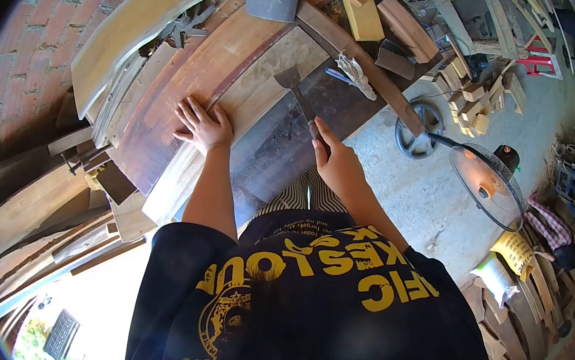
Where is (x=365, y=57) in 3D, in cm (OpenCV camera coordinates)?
(17.0, -27.5, 41.1)

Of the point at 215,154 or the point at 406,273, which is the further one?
the point at 215,154

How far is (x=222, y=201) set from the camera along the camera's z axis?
0.356 meters

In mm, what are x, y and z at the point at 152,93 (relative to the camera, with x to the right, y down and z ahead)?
(-339, -216, 441)

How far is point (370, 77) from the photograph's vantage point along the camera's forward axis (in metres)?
0.431

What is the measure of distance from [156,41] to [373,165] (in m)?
1.334

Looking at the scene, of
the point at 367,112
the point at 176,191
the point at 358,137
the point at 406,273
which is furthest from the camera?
the point at 358,137

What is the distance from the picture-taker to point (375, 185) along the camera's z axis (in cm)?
140.5

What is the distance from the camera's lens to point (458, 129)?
1246 millimetres

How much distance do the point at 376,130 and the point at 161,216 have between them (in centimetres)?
123.5

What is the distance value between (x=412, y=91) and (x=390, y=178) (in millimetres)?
617

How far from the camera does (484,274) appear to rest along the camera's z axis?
5.630 ft

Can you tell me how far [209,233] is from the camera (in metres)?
0.268

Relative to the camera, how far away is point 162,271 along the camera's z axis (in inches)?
7.45

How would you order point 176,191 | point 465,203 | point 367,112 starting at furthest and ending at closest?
point 465,203 → point 176,191 → point 367,112

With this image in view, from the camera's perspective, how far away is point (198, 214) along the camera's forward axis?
29.4 cm

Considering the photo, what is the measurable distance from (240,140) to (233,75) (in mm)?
156

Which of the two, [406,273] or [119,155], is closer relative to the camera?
[406,273]

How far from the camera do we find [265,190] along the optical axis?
561mm

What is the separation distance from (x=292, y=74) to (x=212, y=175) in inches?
10.44

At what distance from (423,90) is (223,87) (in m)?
1.294

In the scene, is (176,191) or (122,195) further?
(122,195)

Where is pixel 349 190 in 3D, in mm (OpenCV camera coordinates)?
(105, 17, 357)
